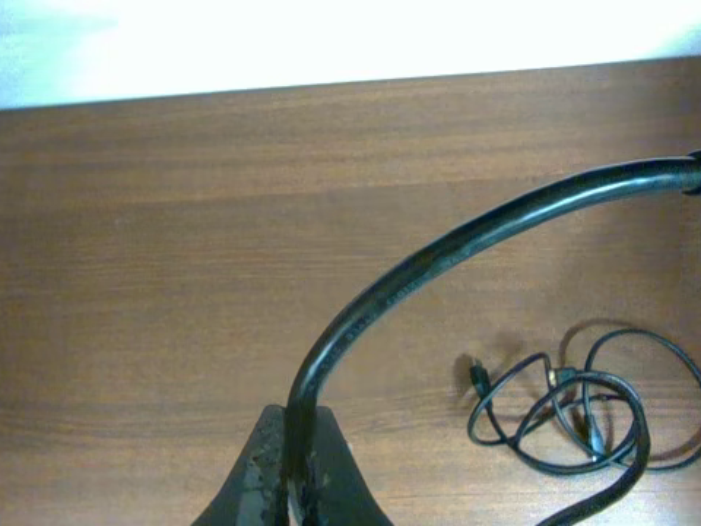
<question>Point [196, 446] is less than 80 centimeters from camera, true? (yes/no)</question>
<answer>Yes</answer>
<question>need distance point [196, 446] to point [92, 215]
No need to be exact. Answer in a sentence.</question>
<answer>My estimate is 30 centimeters.</answer>
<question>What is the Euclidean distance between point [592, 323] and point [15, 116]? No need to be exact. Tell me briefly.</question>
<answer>Around 75 centimeters, point to point.</answer>
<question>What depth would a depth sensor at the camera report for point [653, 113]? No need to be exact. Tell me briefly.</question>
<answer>61 centimeters or so.</answer>
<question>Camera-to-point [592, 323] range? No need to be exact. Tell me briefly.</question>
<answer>Roughly 53 centimeters from the viewpoint.</answer>
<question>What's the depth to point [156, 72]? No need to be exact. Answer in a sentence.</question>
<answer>It's about 56 centimeters away.</answer>
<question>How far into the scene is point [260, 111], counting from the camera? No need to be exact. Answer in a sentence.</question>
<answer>The depth is 60 centimeters.</answer>
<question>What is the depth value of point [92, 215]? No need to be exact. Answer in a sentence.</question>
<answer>Point [92, 215] sits about 55 centimeters away.</answer>
